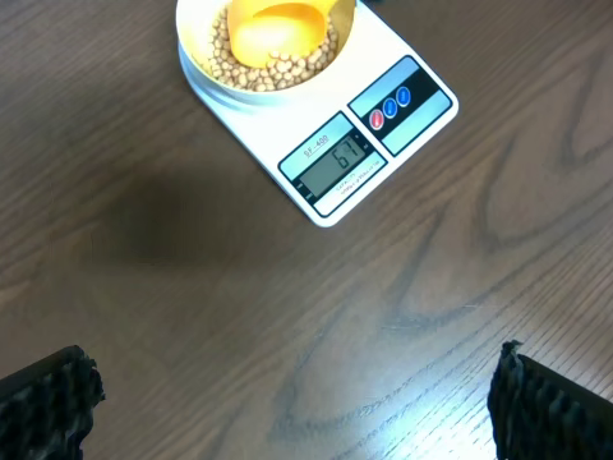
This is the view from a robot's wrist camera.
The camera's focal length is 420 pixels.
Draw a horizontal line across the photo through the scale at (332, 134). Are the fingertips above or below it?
below
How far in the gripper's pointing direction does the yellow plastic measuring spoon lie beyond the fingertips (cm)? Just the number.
27.1
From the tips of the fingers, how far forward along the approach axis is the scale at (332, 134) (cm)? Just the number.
24.8
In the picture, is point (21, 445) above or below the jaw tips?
below
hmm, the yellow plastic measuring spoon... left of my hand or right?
left
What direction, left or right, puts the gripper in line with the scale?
right
